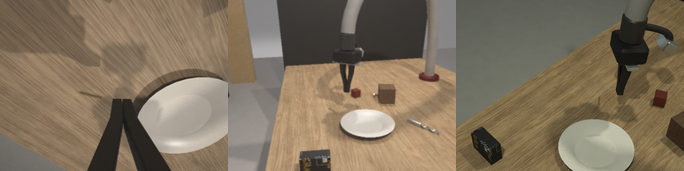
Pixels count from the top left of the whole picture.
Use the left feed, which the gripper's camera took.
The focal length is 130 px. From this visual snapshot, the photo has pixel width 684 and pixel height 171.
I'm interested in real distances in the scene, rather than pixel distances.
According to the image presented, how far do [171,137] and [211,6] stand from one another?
200 mm

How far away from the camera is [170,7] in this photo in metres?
0.14

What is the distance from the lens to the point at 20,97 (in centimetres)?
20.0

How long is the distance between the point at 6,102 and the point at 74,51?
0.14 m

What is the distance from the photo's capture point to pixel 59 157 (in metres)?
0.28

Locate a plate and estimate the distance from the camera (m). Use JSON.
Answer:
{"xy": [187, 115], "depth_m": 0.214}

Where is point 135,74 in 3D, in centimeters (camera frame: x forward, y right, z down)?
(18.2, 2.9, -1.5)

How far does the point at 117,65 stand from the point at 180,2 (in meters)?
0.10

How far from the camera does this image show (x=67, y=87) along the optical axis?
0.631 ft

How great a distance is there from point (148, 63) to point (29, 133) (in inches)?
9.17

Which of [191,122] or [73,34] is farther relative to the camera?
[191,122]

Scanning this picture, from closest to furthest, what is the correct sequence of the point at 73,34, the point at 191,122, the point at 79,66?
the point at 73,34 < the point at 79,66 < the point at 191,122

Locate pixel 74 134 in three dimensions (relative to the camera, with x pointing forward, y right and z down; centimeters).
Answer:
(24.0, -7.0, 8.7)

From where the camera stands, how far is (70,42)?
0.527 ft

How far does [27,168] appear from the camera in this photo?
1.65 m

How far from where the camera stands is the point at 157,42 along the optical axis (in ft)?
0.53

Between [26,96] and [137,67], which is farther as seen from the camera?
[26,96]

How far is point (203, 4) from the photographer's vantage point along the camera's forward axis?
0.14 metres
